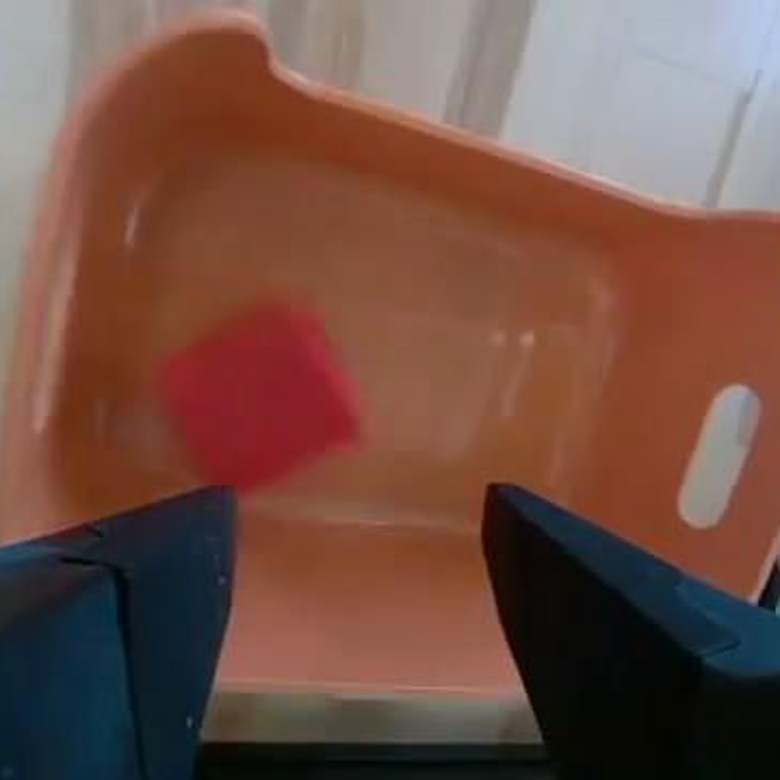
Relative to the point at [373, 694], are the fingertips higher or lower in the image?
Higher

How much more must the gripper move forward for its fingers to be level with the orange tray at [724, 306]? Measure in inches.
~2.4 in

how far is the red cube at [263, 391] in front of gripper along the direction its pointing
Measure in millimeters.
~61 mm

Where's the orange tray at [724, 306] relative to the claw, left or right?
Right

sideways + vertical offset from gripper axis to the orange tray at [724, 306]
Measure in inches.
3.5 in right / 0.8 in up

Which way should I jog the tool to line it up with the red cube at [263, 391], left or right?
Left

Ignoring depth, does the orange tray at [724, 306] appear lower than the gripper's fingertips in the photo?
No

